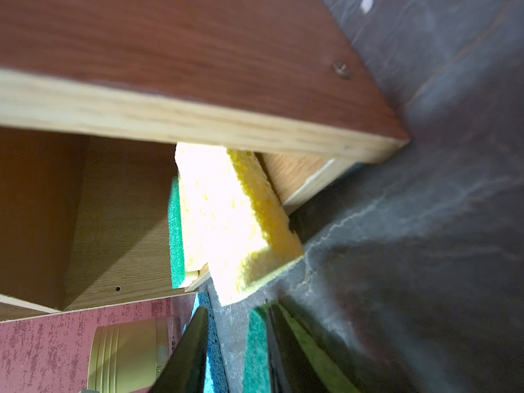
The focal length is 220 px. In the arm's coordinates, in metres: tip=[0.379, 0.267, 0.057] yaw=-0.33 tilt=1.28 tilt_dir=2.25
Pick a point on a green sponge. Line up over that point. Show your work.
Green sponge: at (320, 361)
Going straight down, the gripper lands at: (311, 302)
Error right in the picture ≈ 0.012 m
Error up in the picture ≈ -0.017 m
Picture right, in the arm's axes = (cos(yaw), sin(yaw)) = (cos(-0.33), sin(-0.33)) = (0.946, -0.324)
Picture up, in the arm's axes = (-sin(yaw), cos(yaw)) = (0.324, 0.946)
Move = error right × picture right + error up × picture up = 0.012 × (0.946, -0.324) + (-0.017) × (0.324, 0.946) = (0.006, -0.020) m
Target = tip + move = (0.379, 0.267) + (0.006, -0.020) = (0.385, 0.247) m
Distance to move = √(0.006² + (-0.020)²) = 0.021 m
Lined up before moving (within 0.02 m)? 0.021 ≥ 0.02, so no
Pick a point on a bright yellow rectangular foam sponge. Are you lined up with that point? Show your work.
Bright yellow rectangular foam sponge: at (250, 247)
Going straight down, the gripper lands at: (311, 302)
Error right in the picture ≈ 0.005 m (measured parallel to the ground, though from here the point appears left of the landing spot)
Error up in the picture ≈ 0.028 m
Picture right, in the arm's axes = (cos(yaw), sin(yaw)) = (cos(-0.33), sin(-0.33)) = (0.946, -0.324)
Picture up, in the arm's axes = (-sin(yaw), cos(yaw)) = (0.324, 0.946)
Move = error right × picture right + error up × picture up = 0.005 × (0.946, -0.324) + 0.028 × (0.324, 0.946) = (0.014, 0.025) m
Target = tip + move = (0.379, 0.267) + (0.014, 0.025) = (0.393, 0.292) m
Distance to move = √(0.014² + 0.025²) = 0.029 m
Lined up (within 0.02 m)? 0.029 ≥ 0.02, so no
